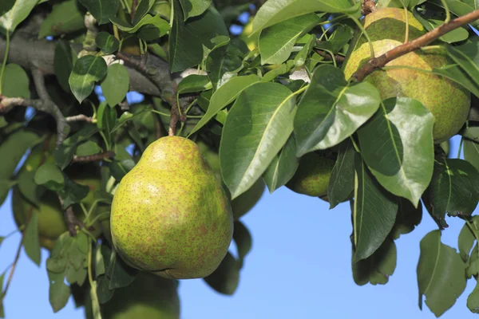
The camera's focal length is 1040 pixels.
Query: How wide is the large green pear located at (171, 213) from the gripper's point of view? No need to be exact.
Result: 8 cm
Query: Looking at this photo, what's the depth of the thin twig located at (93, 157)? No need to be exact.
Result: 90 cm
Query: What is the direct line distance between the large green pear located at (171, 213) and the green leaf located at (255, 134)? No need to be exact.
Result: 10 cm
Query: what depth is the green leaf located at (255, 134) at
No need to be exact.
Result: 63 cm
